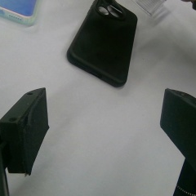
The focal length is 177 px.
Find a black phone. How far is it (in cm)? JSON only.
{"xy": [103, 40], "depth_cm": 22.8}
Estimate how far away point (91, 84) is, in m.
0.198
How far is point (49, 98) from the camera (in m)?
0.168
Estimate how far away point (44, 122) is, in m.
0.099
